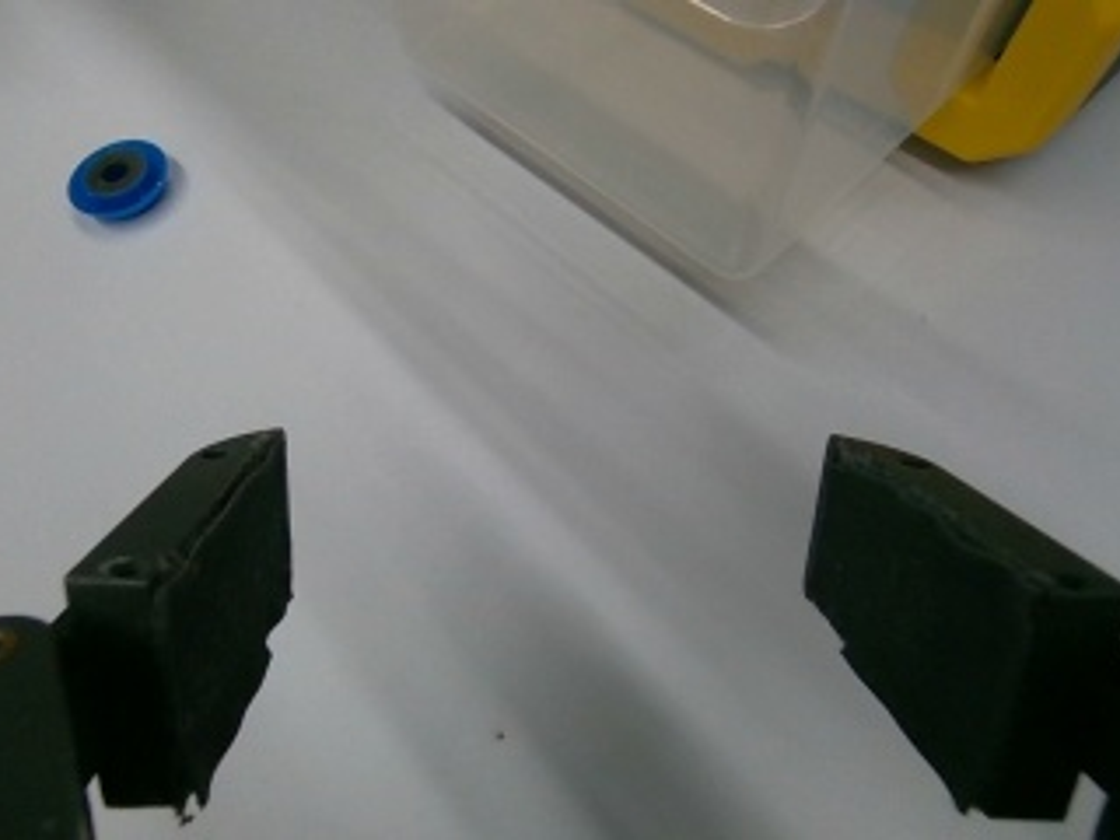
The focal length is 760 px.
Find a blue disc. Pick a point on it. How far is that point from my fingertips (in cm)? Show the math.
Where the fingertips would meet: at (534, 478), depth ≈ 11.2 cm
Blue disc: at (117, 183), depth ≈ 21.6 cm
Forward = object depth - fingertip depth = 21.6 - 11.2 = 10.4 cm
Right of the fingertips ≈ -11.0 cm
Down from the fingertips ≈ -7.6 cm
Straight-line distance = √(forward² + right² + down²) = √(10.4² + (-11.0)² + (-7.6)²) = 16.9 cm
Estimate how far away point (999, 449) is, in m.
0.158
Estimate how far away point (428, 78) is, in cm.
22.9
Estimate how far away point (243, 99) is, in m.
0.235
